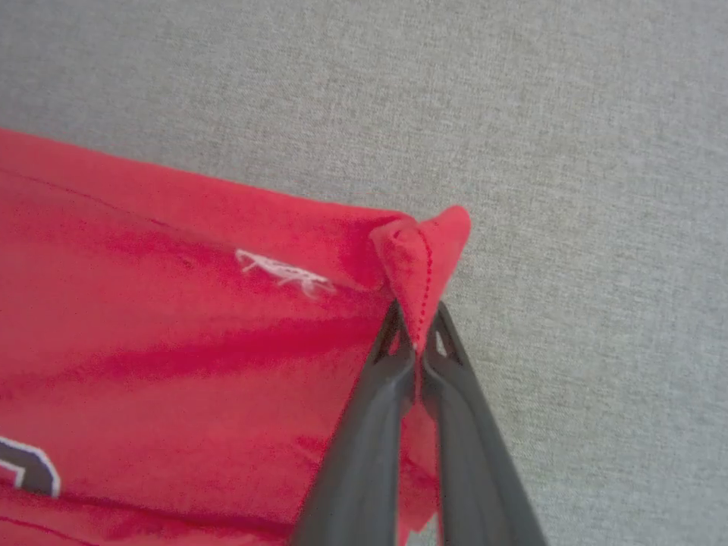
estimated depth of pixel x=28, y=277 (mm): 154
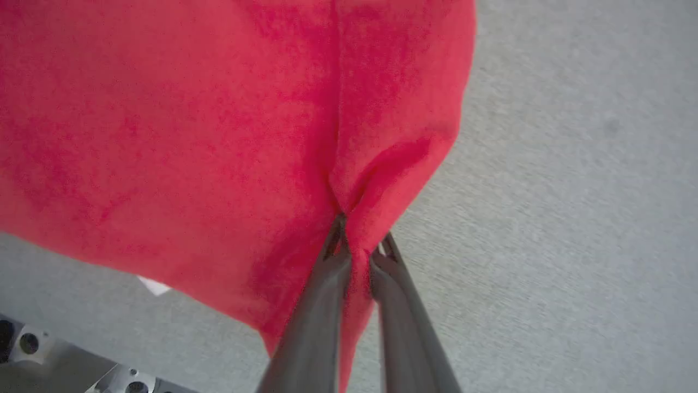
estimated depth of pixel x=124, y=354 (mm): 141
